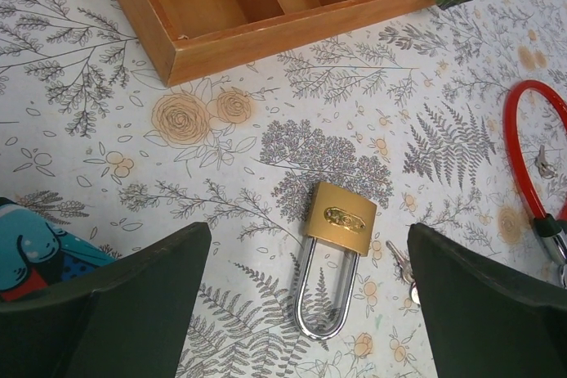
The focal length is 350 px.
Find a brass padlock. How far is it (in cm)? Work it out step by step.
Pixel: (341, 213)
Edges: (313, 339), (347, 191)
Size in the image = sqrt((347 - 313)^2 + (339 - 191)^2) = 152 px
Actual size: about 11.4 cm
Distance from the camera = focal length * actual size / size in the image = 350 * 11.4 / 152 = 26.2 cm
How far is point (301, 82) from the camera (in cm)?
30.4
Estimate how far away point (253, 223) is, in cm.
25.7
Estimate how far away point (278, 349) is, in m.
0.246
